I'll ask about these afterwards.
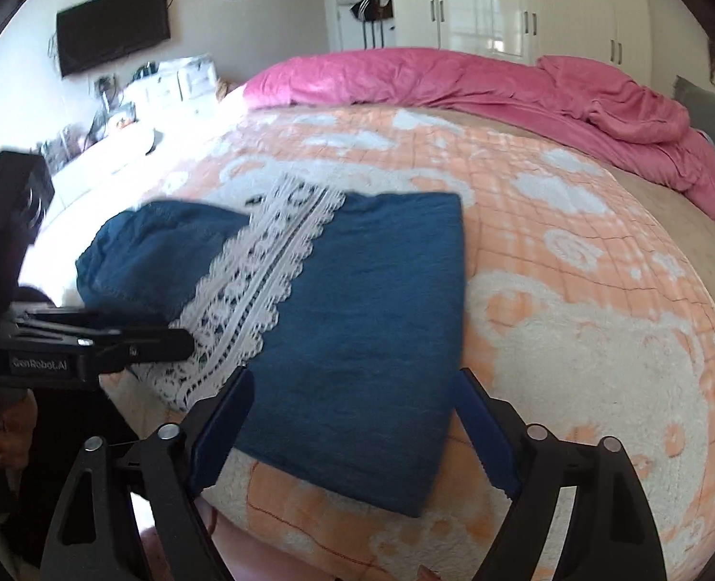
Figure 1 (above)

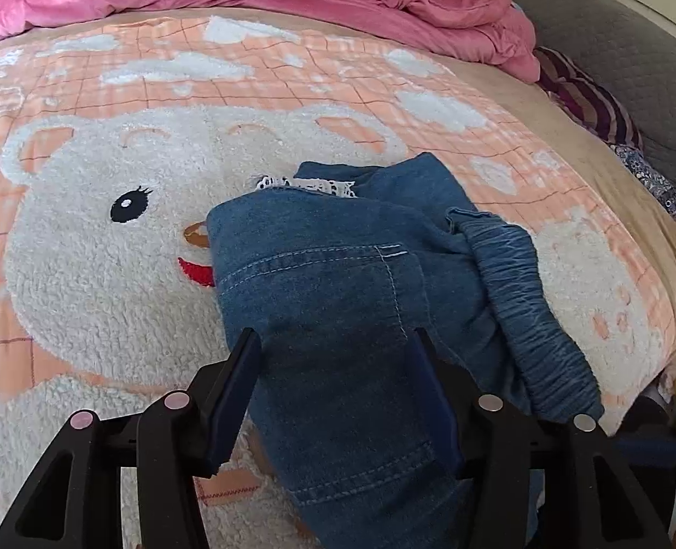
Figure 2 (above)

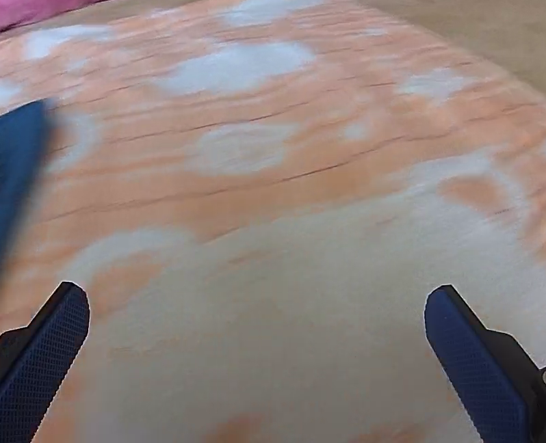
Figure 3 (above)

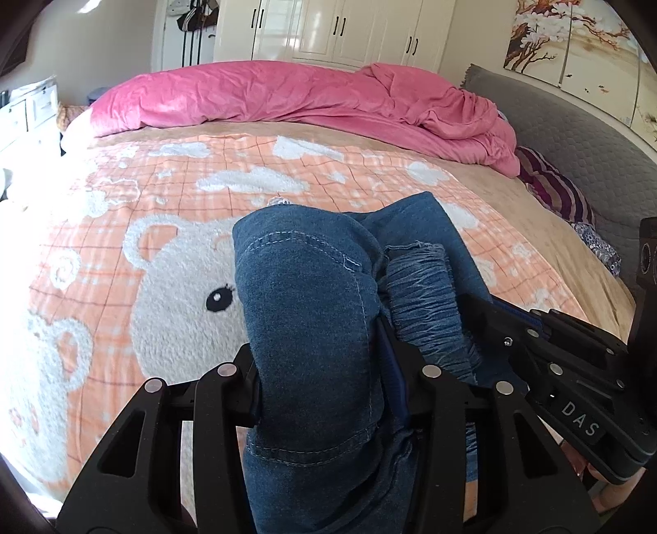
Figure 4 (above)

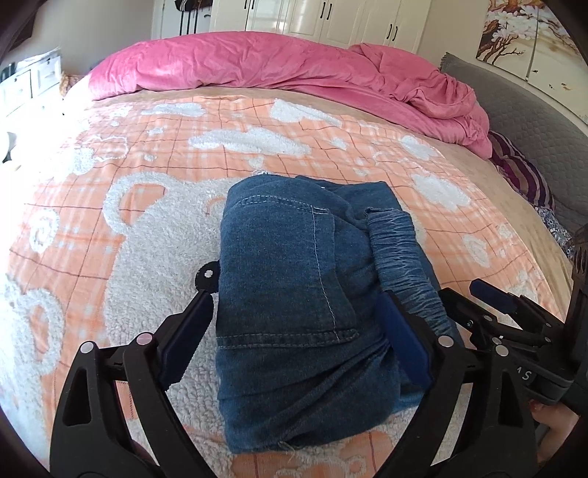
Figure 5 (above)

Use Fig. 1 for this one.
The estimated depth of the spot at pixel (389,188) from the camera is 13 inches.
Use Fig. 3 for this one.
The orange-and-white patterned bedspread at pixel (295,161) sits 10 inches from the camera.
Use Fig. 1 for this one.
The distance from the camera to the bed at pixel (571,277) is 8 inches.
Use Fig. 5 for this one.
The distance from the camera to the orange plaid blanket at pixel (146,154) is 10 inches.
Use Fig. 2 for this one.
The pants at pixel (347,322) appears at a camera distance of 5 inches.
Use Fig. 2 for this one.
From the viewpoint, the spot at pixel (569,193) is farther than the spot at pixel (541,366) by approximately 10 inches.
